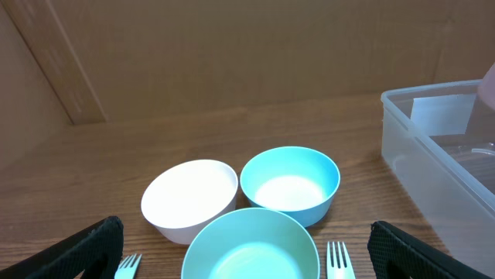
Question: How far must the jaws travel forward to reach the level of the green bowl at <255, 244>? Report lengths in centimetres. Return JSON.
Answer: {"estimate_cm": 12}

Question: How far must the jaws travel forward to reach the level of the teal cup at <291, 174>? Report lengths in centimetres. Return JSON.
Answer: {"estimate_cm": 24}

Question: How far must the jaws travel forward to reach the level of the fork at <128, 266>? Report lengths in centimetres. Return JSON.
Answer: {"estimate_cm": 11}

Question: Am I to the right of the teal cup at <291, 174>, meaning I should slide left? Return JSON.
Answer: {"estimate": false}

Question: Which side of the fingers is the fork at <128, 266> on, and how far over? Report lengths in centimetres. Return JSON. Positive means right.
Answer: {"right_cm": -13}

